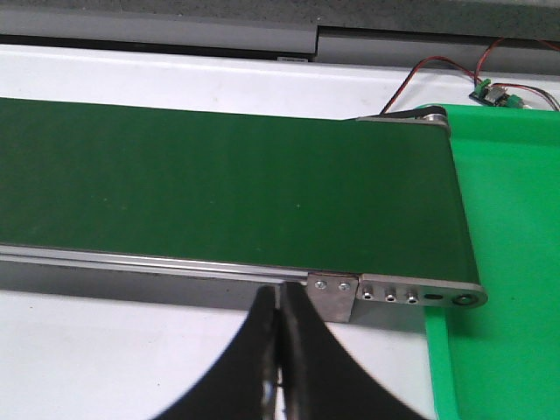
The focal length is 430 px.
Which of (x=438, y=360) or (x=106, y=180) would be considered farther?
(x=106, y=180)

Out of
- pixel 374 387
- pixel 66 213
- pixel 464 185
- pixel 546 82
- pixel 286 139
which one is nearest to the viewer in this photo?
pixel 374 387

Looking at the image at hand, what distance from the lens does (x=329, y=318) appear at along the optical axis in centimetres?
32.2

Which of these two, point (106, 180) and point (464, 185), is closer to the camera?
point (106, 180)

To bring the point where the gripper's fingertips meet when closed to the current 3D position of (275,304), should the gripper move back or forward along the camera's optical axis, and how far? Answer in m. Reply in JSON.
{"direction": "back", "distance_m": 0.018}

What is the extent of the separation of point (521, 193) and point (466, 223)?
5.38 inches

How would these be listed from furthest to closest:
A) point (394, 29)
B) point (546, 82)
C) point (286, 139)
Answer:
1. point (546, 82)
2. point (394, 29)
3. point (286, 139)

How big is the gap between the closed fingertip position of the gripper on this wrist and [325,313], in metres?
0.210

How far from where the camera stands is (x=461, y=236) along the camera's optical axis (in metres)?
0.297

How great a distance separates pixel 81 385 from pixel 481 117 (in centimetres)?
42.2

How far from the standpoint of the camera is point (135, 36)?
549 mm

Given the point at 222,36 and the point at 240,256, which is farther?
the point at 222,36

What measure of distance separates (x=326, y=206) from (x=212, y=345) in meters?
0.132

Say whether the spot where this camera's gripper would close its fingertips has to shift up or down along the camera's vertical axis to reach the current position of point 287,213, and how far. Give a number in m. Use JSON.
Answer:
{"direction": "up", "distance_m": 0.022}

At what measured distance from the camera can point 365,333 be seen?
0.324 m

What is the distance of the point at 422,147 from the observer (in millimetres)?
351

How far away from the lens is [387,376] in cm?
30.5

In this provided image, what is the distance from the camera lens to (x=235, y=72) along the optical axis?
53.1cm

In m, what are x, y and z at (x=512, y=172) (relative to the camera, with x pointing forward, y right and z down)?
(0.422, 0.229, -0.026)

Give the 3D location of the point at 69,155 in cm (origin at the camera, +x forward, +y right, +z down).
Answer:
(34.3, -16.4, -3.5)

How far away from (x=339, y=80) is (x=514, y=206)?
0.786 ft

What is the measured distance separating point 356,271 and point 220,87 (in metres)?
0.317

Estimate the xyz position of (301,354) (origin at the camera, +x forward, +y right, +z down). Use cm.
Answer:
(7.9, 0.4, 2.8)

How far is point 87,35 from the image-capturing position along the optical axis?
1.817 ft

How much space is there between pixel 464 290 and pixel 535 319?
0.101 m

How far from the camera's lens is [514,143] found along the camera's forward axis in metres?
0.445

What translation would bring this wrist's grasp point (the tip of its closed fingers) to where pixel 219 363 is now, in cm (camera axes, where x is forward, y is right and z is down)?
(-4.0, -1.3, -0.3)
